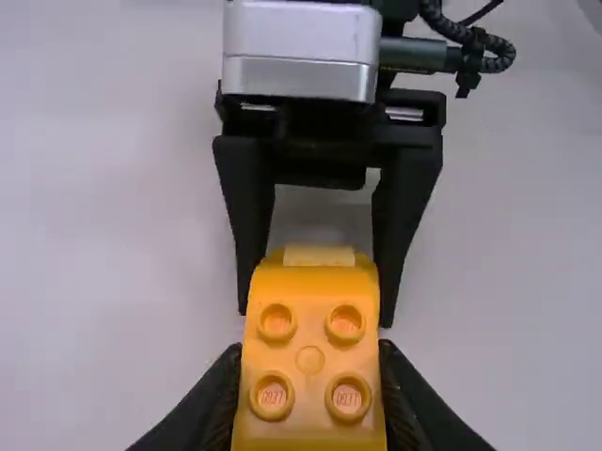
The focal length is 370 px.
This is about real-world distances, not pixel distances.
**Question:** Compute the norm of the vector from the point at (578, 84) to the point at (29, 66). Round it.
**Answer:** 47cm

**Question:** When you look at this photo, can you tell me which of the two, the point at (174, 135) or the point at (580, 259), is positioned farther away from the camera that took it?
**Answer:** the point at (174, 135)

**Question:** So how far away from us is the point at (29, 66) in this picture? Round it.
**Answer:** 32cm

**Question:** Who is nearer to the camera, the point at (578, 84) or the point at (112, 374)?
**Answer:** the point at (112, 374)

